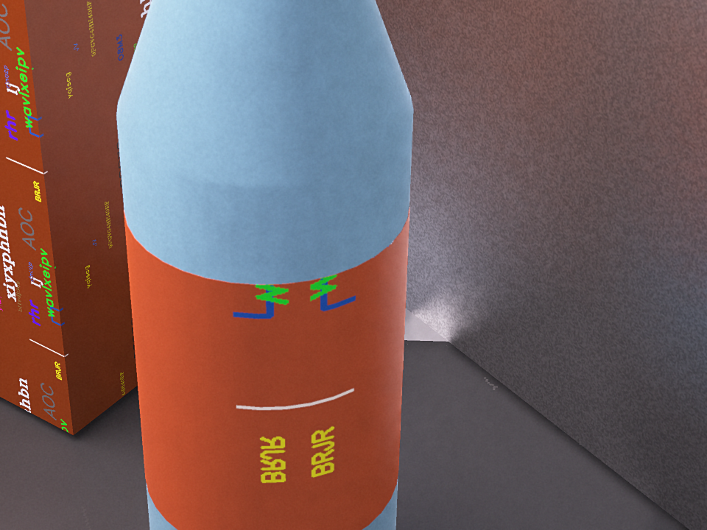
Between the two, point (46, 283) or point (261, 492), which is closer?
point (261, 492)

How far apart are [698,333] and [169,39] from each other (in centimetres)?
16.1

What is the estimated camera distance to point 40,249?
1.356ft

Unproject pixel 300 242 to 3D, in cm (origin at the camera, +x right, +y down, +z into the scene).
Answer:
(-1.0, -0.4, 31.0)

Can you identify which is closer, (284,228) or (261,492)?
(284,228)

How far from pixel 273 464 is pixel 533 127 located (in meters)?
0.125

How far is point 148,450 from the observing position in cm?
36.3

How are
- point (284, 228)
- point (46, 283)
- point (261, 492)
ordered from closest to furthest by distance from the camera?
point (284, 228) < point (261, 492) < point (46, 283)

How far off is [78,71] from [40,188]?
3.1 centimetres

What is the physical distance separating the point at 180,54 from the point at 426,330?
0.206 metres

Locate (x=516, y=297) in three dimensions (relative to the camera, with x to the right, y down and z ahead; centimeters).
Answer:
(4.6, 0.9, 44.9)

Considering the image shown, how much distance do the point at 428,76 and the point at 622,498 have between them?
0.127 meters

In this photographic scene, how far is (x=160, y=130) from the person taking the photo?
306 millimetres

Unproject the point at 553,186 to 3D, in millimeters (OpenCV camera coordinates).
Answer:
(52, -20, 418)

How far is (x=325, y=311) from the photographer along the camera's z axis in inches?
12.68

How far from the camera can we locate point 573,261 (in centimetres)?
42.2

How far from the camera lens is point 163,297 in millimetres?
326

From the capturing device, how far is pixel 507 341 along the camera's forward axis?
46.0 centimetres

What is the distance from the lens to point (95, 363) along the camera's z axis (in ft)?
1.455

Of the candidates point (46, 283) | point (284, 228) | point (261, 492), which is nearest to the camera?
point (284, 228)

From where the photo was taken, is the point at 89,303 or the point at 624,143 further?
the point at 89,303

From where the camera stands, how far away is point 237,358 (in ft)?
1.069
